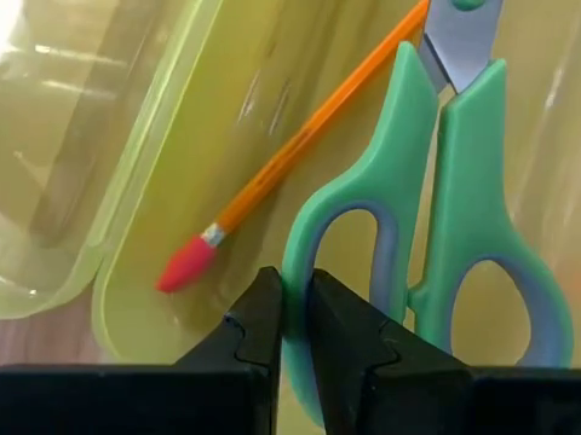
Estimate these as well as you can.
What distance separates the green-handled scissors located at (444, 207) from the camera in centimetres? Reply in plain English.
Close to 10.1 centimeters.
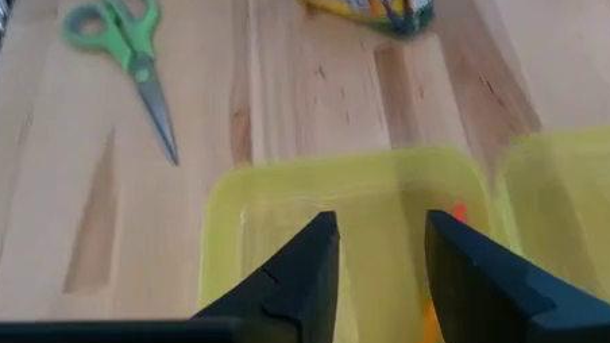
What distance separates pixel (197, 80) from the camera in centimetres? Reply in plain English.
Close to 32.1 centimeters.
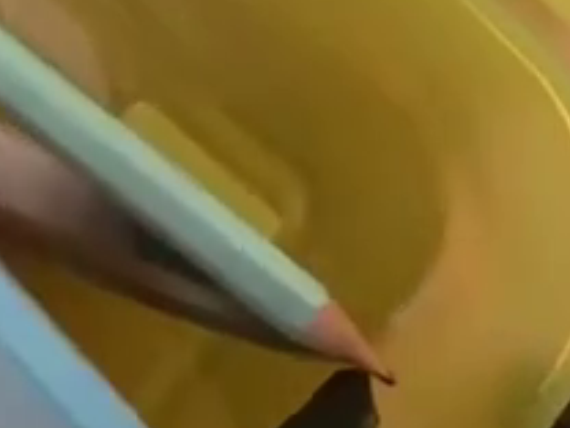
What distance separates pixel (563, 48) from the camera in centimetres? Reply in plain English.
Close to 12.1 centimeters.
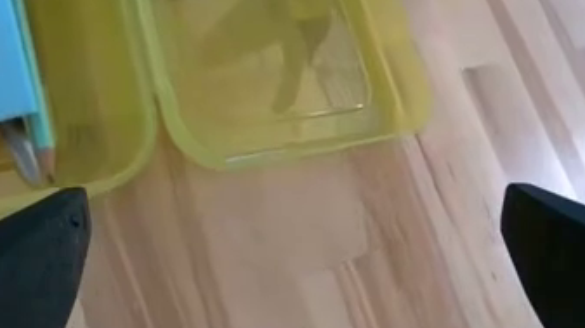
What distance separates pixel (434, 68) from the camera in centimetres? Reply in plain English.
Close to 31.2 centimeters.
